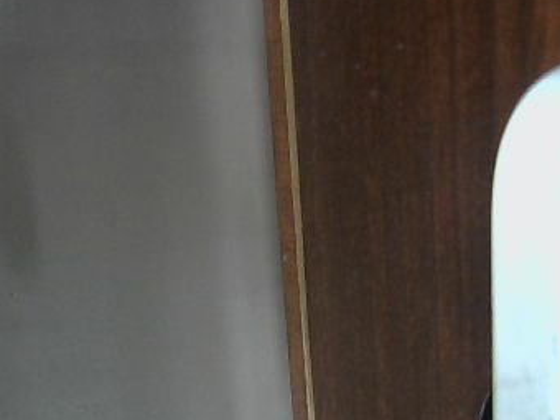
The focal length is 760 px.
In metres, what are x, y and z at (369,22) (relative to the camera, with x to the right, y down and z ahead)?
(0.022, -0.047, 0.200)

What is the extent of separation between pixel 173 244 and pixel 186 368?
0.042m

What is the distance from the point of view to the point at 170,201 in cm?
24.3

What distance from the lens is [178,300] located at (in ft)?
0.810

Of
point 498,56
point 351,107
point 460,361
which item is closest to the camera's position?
point 498,56

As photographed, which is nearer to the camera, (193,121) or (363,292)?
(363,292)

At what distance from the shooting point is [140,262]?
0.787ft

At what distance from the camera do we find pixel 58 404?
9.10 inches

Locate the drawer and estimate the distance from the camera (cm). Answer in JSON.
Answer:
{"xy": [404, 201], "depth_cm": 19.6}

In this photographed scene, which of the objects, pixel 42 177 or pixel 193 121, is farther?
pixel 193 121

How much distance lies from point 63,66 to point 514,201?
0.155m

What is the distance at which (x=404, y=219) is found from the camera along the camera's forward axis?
197mm

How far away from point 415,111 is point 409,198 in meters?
0.022

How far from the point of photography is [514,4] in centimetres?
15.6

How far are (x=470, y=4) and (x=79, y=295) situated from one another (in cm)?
13.9

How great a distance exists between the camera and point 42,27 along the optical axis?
221 millimetres

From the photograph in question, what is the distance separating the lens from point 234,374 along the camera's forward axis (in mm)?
259

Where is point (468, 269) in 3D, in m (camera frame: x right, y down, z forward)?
(0.043, 0.014, 0.177)
